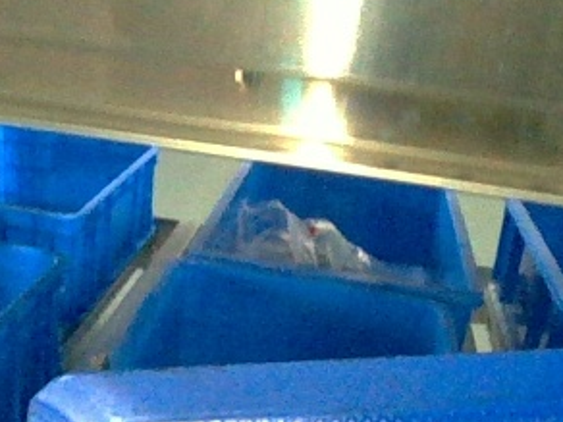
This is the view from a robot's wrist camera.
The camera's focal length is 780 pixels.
| measured depth of the steel beam at x=207, y=2 (cm) | 26.4 |
| est. distance point x=540, y=263 to the steel beam at x=207, y=2 (cm) | 85.7 |
| point-to-point distance point x=234, y=263–point x=97, y=276 (cm) | 29.6 |
| camera range to point x=488, y=22 (cm) | 25.4 |
